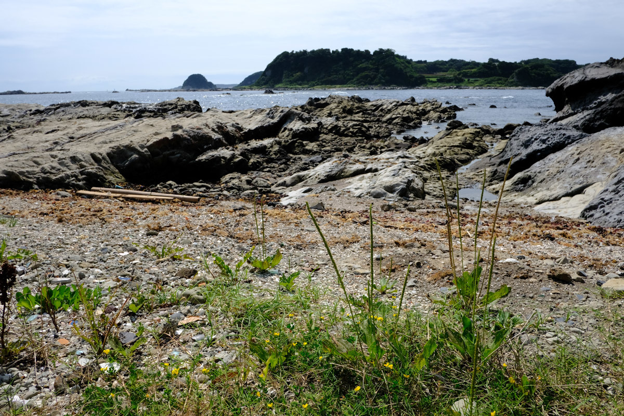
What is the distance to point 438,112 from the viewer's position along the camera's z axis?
4381 centimetres

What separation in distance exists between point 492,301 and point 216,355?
262 cm

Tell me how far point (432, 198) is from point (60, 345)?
447 inches

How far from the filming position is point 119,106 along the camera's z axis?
105 ft

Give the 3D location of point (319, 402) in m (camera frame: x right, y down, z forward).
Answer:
(0.05, 1.34, 2.66)

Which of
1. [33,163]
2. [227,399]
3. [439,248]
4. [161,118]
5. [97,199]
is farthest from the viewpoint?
[161,118]

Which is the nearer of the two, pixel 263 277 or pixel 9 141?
pixel 263 277

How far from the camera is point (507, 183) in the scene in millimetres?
14070

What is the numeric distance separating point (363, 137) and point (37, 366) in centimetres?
2497

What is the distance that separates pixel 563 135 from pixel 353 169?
788cm

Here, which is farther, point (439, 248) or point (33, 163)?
point (33, 163)

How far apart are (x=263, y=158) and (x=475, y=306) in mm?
16641

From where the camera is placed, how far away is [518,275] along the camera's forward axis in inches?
183

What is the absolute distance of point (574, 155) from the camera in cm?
1276

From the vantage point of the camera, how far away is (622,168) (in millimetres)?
9648

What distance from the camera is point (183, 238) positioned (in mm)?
6523

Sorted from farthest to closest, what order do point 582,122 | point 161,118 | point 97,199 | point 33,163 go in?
point 161,118 → point 582,122 → point 33,163 → point 97,199

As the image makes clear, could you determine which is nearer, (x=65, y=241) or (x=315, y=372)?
(x=315, y=372)

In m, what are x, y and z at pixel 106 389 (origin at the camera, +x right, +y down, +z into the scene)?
(-1.48, 1.31, 2.78)

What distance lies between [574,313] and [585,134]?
13155 mm

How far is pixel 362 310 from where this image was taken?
11.5ft

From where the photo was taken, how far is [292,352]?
3143mm

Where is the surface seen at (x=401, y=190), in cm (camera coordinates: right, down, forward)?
(279, -55, 1209)
